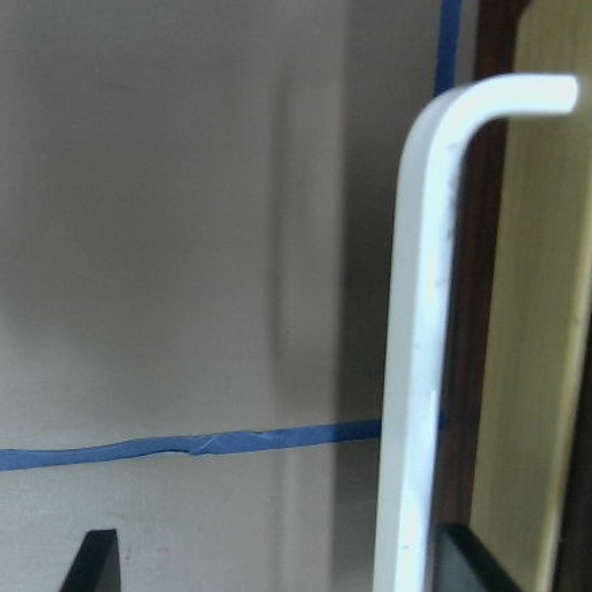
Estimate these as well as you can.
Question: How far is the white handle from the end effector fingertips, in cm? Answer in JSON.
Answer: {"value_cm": 10.6}

